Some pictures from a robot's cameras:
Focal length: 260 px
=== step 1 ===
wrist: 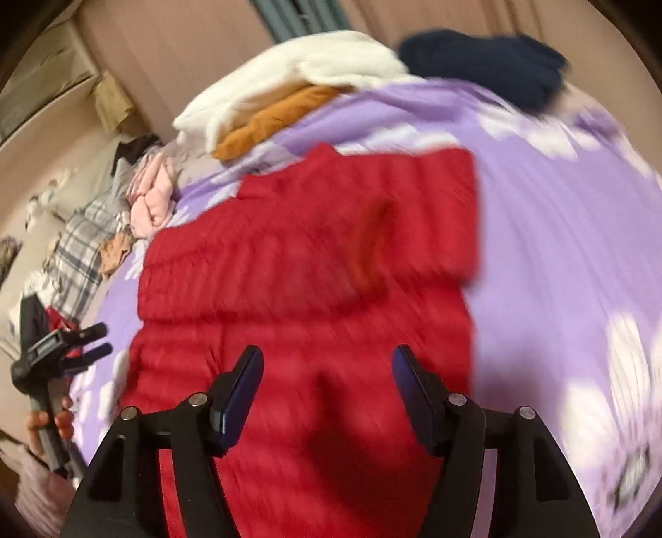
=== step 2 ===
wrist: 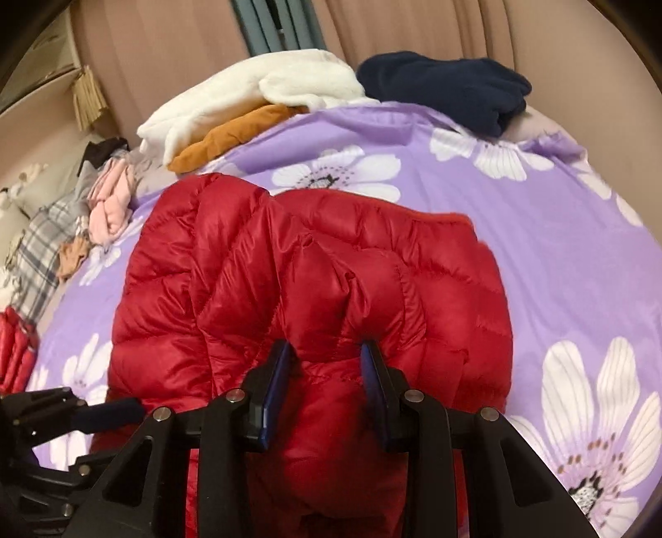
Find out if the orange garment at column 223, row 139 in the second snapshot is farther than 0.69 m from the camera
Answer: No.
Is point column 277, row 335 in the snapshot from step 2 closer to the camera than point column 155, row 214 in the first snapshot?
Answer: Yes.
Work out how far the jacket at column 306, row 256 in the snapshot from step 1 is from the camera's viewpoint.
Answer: Around 0.188 m.
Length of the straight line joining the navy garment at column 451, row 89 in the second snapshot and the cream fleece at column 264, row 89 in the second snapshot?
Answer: Around 0.332 m.
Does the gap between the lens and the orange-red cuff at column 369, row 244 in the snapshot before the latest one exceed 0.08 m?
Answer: Yes.
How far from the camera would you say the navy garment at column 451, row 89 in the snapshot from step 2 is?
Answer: Around 0.261 m.
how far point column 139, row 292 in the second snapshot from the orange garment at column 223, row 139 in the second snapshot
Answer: Around 0.407 m.
